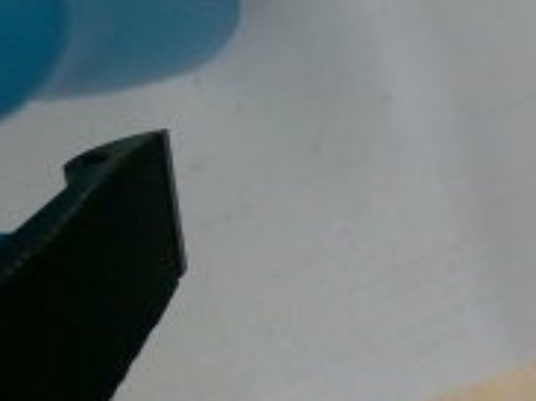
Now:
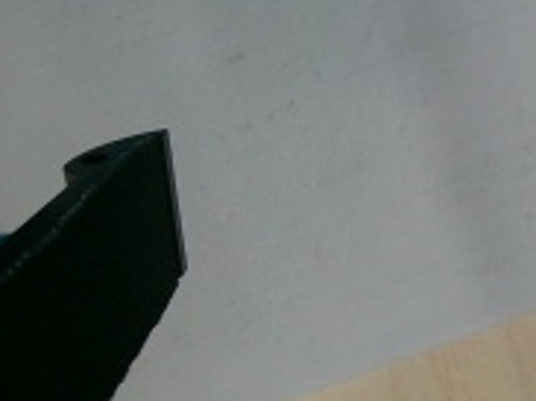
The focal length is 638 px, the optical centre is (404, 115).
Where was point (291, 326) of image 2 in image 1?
[243, 399]
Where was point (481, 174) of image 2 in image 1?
[415, 270]
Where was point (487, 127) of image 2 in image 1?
[421, 230]
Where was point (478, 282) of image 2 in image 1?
[411, 363]
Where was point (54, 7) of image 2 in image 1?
[34, 119]
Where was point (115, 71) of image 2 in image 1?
hidden
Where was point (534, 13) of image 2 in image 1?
[464, 131]
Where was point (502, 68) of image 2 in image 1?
[434, 179]
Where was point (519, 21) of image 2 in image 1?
[451, 139]
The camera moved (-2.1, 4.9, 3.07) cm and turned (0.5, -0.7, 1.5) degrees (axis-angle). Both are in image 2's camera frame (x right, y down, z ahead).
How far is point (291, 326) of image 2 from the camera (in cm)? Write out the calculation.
Same point in image 1: (243, 399)
Lens distortion: small
With the camera's turn undone = (243, 399) rotated by (-0.5, 0.7, -1.5) degrees = (258, 409)
Shift in y = 409 - 326 = 83 px
Pixels from centre = 409 - 115 = 294 px
Depth = (focal length * move down - pixels from centre * move ahead) / shift = (638 * 4.9 - 294 * 3.07) / 83 = (3126.2 - 902.58) / 83 = 2223.62 / 83 = 26.8 cm
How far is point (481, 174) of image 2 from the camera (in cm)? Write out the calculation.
Same point in image 1: (415, 270)
Lens distortion: small
With the camera's turn undone = (415, 270) rotated by (-0.5, 0.7, -1.5) degrees = (427, 276)
Shift in y = 276 - 174 = 102 px
Pixels from centre = 276 - 115 = 161 px
Depth = (focal length * move down - pixels from centre * move ahead) / shift = (638 * 4.9 - 161 * 3.07) / 102 = (3126.2 - 494.27) / 102 = 2631.93 / 102 = 25.8 cm
